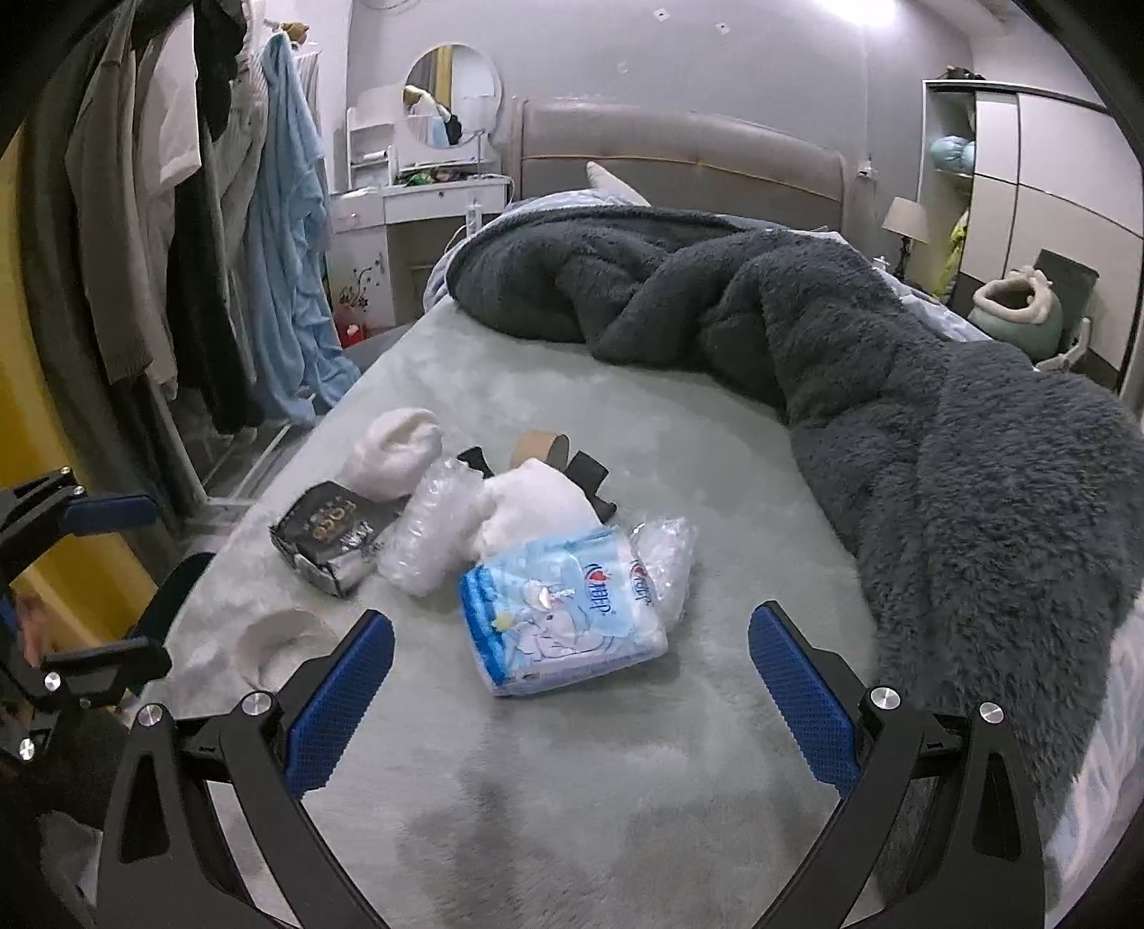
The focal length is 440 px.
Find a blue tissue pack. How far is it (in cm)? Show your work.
Location: (554, 611)
Edges: (470, 635), (650, 584)
Apparent span = sqrt((650 - 470)^2 + (635 - 584)^2) = 187 px
Actual span ≈ 7.5 cm
Distance from the camera = focal length * actual span / apparent span = 440 * 7.5 / 187 = 17.6 cm
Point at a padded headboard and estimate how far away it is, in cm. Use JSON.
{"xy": [681, 159], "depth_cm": 139.7}
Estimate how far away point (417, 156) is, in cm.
145.2
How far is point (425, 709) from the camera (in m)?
0.156
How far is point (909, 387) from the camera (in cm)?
22.4
